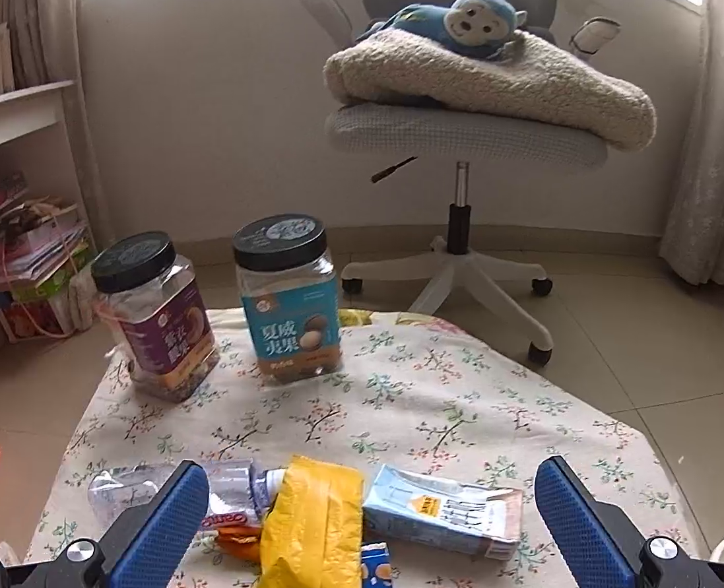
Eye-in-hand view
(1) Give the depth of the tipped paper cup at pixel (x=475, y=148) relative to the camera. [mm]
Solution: No tipped paper cup in this image
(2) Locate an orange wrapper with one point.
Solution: (x=239, y=542)
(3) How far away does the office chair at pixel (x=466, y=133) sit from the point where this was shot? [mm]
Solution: 566
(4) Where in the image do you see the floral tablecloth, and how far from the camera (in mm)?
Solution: (x=447, y=404), 381 mm
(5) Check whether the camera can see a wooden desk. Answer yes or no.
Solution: No
